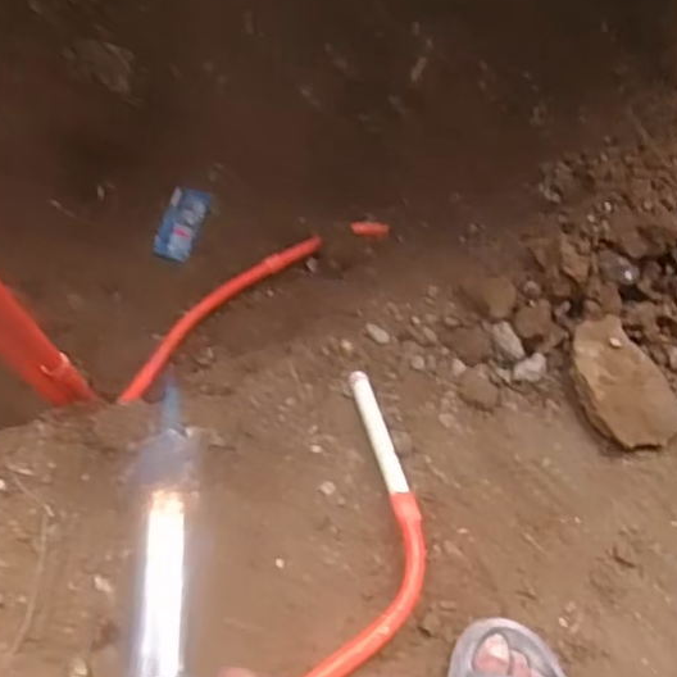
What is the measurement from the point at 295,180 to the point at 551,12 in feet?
1.408

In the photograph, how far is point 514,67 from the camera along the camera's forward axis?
1051mm

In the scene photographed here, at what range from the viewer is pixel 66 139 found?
1.124 meters

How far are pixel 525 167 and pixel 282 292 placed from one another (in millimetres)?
391

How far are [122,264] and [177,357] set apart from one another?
0.179 metres

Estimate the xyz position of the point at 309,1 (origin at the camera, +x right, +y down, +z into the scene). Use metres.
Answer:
(-0.041, -0.477, 1.067)

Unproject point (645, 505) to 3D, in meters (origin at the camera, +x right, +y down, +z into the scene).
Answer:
(0.326, 0.177, 0.817)

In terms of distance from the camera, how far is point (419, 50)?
3.511 ft

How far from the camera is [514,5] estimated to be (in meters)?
1.020

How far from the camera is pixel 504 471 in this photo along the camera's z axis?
836 millimetres

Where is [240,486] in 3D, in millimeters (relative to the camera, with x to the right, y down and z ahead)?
(-101, 152, 807)

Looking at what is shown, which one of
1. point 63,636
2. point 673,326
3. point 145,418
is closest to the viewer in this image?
point 63,636

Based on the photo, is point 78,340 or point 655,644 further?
point 78,340

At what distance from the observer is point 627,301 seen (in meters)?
0.931

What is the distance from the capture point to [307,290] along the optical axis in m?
1.112

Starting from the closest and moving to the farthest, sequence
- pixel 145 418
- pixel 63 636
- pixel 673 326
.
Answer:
pixel 63 636
pixel 145 418
pixel 673 326

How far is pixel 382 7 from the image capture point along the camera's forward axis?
105.2cm

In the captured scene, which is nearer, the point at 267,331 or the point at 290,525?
the point at 290,525

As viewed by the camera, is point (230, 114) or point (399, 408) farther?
point (230, 114)

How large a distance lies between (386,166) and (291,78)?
0.188 meters

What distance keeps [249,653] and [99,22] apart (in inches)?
34.81

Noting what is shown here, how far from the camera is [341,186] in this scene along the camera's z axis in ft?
3.770

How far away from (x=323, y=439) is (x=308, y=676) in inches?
9.39
